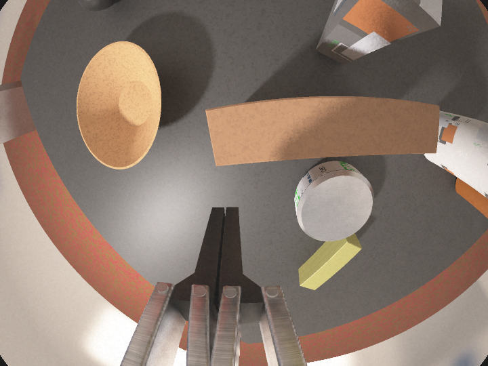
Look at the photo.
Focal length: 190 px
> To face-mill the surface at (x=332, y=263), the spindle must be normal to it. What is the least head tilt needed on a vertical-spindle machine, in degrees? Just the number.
0
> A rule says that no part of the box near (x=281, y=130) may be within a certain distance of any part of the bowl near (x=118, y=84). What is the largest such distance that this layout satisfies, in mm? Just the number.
62
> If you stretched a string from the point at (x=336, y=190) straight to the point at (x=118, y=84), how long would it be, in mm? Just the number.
268
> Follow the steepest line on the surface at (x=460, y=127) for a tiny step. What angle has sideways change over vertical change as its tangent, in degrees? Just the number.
0
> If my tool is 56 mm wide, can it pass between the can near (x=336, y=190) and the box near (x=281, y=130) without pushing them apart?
No
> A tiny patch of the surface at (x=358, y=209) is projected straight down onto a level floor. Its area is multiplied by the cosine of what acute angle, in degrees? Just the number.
0
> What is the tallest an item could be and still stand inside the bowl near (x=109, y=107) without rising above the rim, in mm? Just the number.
42
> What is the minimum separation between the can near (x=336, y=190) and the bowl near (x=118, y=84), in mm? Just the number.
144
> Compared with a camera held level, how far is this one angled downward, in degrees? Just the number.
64
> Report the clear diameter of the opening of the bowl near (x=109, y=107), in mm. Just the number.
133
